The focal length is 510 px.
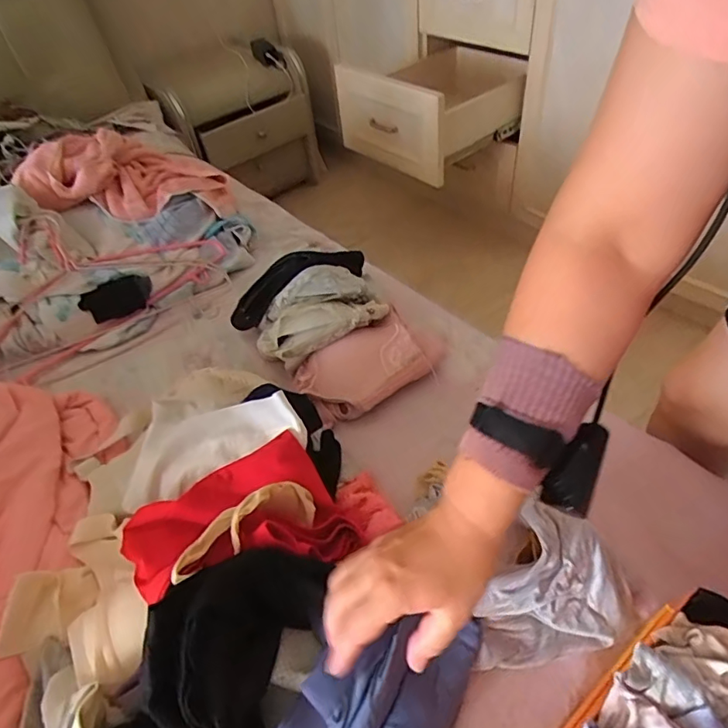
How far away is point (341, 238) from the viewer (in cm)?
166.4

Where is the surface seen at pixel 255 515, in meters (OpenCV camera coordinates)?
(-0.094, 0.132, 0.448)

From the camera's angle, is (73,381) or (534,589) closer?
(534,589)

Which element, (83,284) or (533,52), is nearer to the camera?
(83,284)

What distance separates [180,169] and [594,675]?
96.4 centimetres

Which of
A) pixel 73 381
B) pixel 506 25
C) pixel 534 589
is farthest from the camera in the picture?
pixel 506 25

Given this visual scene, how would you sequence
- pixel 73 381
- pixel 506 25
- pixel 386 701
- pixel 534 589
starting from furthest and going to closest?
pixel 506 25
pixel 73 381
pixel 534 589
pixel 386 701

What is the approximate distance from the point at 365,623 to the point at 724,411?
489mm

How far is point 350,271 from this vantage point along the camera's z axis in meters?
0.735

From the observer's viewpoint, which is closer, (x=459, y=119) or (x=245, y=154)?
(x=459, y=119)

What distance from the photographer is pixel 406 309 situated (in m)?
0.780

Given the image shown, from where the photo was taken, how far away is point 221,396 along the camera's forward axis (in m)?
0.651

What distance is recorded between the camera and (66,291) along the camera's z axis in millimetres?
784

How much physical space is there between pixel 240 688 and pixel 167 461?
0.224 metres

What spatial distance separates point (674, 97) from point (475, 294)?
1.536 m

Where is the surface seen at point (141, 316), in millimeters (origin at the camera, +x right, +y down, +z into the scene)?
(-349, -75, 807)

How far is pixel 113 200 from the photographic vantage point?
84.9 centimetres

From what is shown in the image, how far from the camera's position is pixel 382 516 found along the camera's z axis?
51.7cm

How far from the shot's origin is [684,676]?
13.88 inches

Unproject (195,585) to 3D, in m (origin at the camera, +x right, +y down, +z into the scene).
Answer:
(-0.122, 0.161, 0.374)

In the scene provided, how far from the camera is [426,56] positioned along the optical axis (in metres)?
1.541

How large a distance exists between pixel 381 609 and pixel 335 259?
19.74 inches

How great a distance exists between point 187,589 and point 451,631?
0.618 ft
